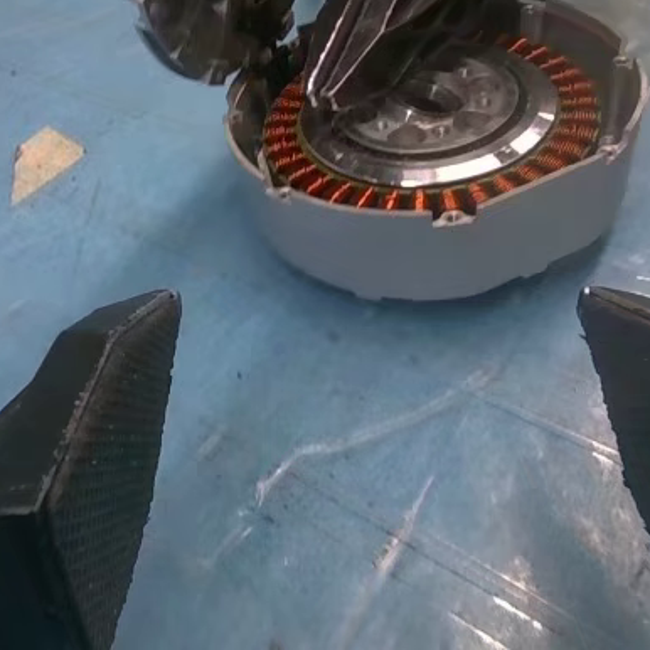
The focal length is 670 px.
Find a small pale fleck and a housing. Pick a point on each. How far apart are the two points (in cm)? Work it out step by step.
Small pale fleck: pixel (44, 162), depth: about 20.5 cm
Housing: pixel (440, 202), depth: about 13.4 cm
Difference across the image: about 11.0 cm
Depth difference = 20.5 - 13.4 = 7.1 cm
Total distance = sqrt(difference across the image^2 + depth difference^2) = sqrt(11.0^2 + 7.1^2) = 13.1 cm
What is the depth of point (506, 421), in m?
0.127
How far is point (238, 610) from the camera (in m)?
0.109
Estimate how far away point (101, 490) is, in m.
0.073
